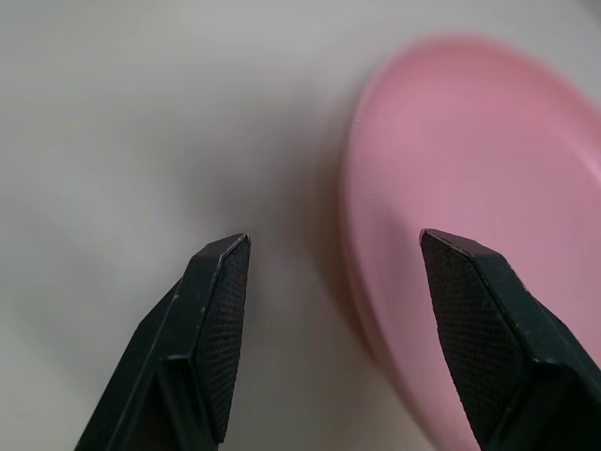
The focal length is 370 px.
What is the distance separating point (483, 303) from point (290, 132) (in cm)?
8.8

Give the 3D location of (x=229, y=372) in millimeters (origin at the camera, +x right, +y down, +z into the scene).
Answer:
(-13, 30, 75)

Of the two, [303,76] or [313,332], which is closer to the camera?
[313,332]

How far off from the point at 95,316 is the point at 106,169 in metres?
0.042

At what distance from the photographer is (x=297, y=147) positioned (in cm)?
13.1

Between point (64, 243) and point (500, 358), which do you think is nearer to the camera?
point (500, 358)

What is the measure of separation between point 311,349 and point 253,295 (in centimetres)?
2.2

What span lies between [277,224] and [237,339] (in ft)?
0.148

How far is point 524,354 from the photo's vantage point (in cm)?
5.8

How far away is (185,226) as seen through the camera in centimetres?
10.9

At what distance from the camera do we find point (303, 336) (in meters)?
0.103

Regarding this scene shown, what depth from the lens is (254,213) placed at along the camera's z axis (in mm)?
117

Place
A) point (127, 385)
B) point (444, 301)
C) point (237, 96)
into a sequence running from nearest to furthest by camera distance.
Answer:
point (127, 385)
point (444, 301)
point (237, 96)

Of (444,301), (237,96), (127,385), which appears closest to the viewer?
(127,385)

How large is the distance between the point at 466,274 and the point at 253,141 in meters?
0.082

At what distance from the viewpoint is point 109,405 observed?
0.182 ft

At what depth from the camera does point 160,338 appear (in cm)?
6.2

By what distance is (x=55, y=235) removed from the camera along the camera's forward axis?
0.313 feet

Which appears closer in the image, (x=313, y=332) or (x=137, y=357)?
(x=137, y=357)

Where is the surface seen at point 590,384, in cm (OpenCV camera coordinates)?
(4.4, 2.4, 5.4)

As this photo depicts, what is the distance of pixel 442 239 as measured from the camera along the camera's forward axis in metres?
0.091

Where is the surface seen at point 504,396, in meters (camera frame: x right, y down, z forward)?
(0.035, 0.029, 0.062)

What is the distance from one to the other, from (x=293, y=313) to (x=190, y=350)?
50 mm
